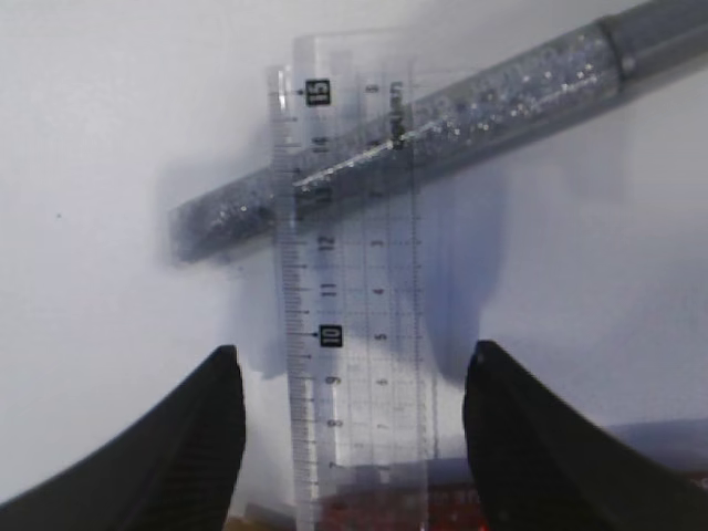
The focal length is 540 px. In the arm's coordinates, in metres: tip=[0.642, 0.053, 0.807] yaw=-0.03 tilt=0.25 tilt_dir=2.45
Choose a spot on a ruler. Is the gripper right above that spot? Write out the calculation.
Ruler: at (349, 288)
Spot straight below the gripper: (351, 358)
Offset right in the image ≈ -0.001 m
Offset up in the image ≈ 0.018 m
Image right, in the arm's axes = (cos(yaw), sin(yaw)) = (cos(-0.03), sin(-0.03)) = (1.000, -0.030)
Image up, in the arm's axes = (-sin(yaw), cos(yaw)) = (0.030, 1.000)
Move = offset right × image right + offset up × image up = -0.001 × (1.000, -0.030) + 0.018 × (0.030, 1.000) = (0.000, 0.018) m
New position = tip + move = (0.642, 0.053) + (0.000, 0.018) = (0.642, 0.071) m
Length of the move = √(0.000² + 0.018²) = 0.018 m
Lined up (within 0.02 m)? 0.018 < 0.02, so yes
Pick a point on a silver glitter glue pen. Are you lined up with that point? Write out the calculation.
Silver glitter glue pen: at (465, 111)
Spot straight below the gripper: (351, 358)
Offset right in the image ≈ 0.021 m
Offset up in the image ≈ 0.054 m
Image right, in the arm's axes = (cos(yaw), sin(yaw)) = (cos(-0.03), sin(-0.03)) = (1.000, -0.030)
Image up, in the arm's axes = (-sin(yaw), cos(yaw)) = (0.030, 1.000)
Move = offset right × image right + offset up × image up = 0.021 × (1.000, -0.030) + 0.054 × (0.030, 1.000) = (0.023, 0.053) m
New position = tip + move = (0.642, 0.053) + (0.023, 0.053) = (0.665, 0.106) m
Length of the move = √(0.023² + 0.053²) = 0.058 m
Lined up (within 0.02 m)? 0.058 ≥ 0.02, so no
